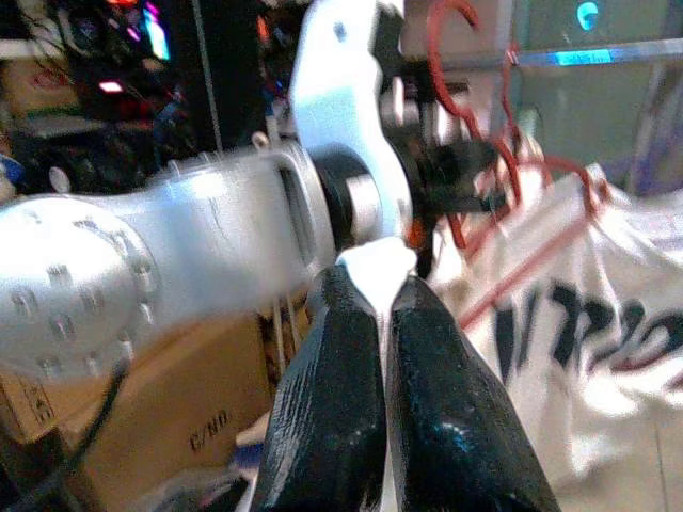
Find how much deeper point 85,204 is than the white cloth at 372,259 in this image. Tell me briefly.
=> From the camera, point 85,204 is more distant than the white cloth at 372,259 by 0.052 meters.
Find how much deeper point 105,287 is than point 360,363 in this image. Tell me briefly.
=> From the camera, point 105,287 is more distant than point 360,363 by 0.078 meters.
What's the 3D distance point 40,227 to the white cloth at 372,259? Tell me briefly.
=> The direct distance between point 40,227 and the white cloth at 372,259 works out to 0.112 meters.
